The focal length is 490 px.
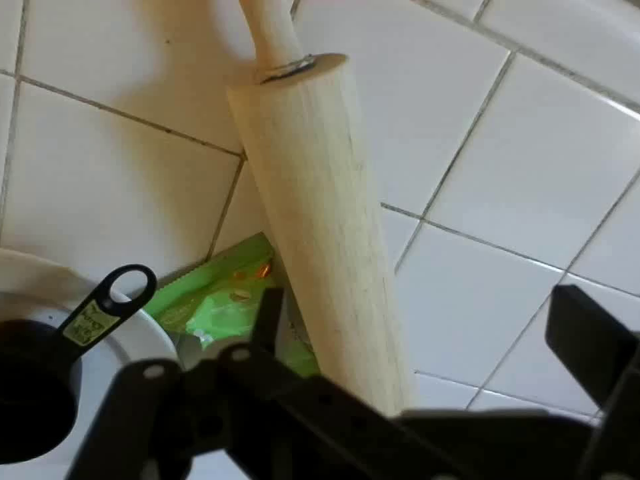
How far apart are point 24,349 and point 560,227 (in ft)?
1.030

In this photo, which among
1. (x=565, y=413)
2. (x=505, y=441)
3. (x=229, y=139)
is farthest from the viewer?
(x=565, y=413)

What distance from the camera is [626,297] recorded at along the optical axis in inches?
13.15

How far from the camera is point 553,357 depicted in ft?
1.170

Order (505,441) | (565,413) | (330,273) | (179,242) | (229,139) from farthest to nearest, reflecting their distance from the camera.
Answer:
(565,413), (179,242), (229,139), (330,273), (505,441)

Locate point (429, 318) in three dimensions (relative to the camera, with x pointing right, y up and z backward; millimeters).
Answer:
(74, -53, -329)

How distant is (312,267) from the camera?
0.238 metres

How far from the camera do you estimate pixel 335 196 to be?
22.0 centimetres

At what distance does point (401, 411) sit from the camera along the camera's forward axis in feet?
0.925

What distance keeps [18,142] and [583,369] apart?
0.271 m

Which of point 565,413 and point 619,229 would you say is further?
point 565,413

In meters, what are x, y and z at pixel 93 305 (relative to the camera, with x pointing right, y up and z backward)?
(-0.114, -0.033, -0.248)

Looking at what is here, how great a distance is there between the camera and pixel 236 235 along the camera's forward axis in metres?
0.287

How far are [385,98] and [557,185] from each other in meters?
0.119

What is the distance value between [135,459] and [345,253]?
0.521 feet

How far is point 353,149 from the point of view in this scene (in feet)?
0.715

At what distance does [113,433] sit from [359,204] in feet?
0.520

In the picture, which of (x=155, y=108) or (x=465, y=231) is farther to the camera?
(x=465, y=231)

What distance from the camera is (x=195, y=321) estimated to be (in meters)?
0.285

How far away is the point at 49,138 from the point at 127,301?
9.2 centimetres

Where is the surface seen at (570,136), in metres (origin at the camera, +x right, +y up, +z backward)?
(0.141, 0.058, -0.273)

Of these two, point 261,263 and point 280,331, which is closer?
point 280,331

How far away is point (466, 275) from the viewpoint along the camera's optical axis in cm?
31.4
